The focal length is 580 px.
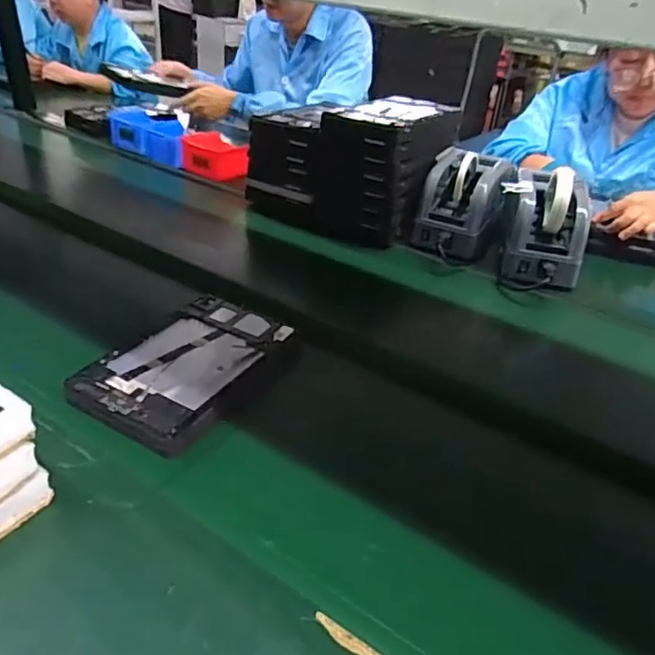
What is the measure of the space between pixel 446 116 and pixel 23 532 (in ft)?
2.989

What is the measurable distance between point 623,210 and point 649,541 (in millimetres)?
636

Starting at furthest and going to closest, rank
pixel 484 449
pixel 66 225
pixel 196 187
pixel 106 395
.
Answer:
pixel 196 187 > pixel 66 225 > pixel 484 449 > pixel 106 395

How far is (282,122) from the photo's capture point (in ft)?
3.470

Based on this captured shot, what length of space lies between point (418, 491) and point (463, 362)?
1.293 feet

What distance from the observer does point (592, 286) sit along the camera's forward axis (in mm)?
1160

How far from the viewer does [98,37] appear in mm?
1818

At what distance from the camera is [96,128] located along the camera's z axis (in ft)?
4.798

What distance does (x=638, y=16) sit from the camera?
17.5cm

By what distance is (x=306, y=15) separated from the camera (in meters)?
1.502

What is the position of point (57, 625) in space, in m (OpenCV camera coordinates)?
(-0.195, 0.216, 0.413)

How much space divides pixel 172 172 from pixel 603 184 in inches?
36.34

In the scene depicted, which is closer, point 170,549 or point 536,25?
point 536,25

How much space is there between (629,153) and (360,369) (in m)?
0.837

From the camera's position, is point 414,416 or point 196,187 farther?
point 196,187

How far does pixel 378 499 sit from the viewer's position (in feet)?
2.563

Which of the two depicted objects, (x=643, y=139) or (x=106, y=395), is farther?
(x=643, y=139)

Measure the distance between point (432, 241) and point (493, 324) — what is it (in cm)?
20.3

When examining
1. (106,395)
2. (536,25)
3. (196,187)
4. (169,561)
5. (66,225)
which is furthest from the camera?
(196,187)

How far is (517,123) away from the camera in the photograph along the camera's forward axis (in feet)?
4.240

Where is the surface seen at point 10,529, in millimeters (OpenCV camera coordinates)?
(-261, 166, 471)

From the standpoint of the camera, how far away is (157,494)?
520 millimetres

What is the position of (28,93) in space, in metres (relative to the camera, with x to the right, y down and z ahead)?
(-0.756, -0.590, 1.484)
